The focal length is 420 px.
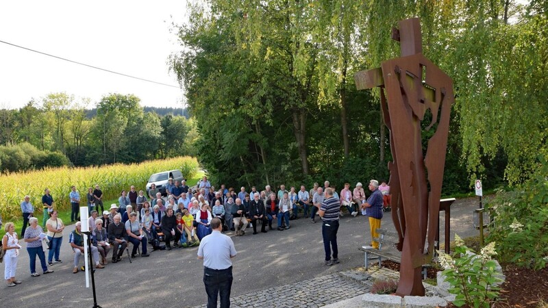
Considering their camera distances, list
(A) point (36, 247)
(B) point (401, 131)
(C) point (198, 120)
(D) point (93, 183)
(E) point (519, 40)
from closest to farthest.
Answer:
(B) point (401, 131) < (E) point (519, 40) < (A) point (36, 247) < (C) point (198, 120) < (D) point (93, 183)

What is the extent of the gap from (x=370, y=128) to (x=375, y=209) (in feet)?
34.5

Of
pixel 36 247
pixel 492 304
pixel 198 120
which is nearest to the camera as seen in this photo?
pixel 492 304

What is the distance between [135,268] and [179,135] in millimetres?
54482

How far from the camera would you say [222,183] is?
851 inches

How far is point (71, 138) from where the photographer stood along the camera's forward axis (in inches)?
2263

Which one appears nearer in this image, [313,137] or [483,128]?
[483,128]

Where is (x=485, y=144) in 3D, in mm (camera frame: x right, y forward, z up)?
(4339, 8656, 204)

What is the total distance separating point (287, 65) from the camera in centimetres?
1873

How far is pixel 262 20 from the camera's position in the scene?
12.0m

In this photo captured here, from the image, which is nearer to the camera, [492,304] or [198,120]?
[492,304]

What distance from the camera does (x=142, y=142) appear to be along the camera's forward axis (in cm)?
5716

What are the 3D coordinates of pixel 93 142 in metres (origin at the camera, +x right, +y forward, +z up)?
(-25.36, 59.25, 1.59)

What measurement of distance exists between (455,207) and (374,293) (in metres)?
11.9

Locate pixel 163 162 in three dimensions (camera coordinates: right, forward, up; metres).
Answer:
(-10.46, 39.88, -0.81)

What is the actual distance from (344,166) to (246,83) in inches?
221

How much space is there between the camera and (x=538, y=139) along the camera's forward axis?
8.53m

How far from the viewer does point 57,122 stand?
55594 millimetres

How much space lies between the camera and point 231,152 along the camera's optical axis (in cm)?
1927

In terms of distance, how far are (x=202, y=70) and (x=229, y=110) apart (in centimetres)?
229

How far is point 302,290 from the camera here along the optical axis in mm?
7758

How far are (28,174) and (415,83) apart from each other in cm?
2706
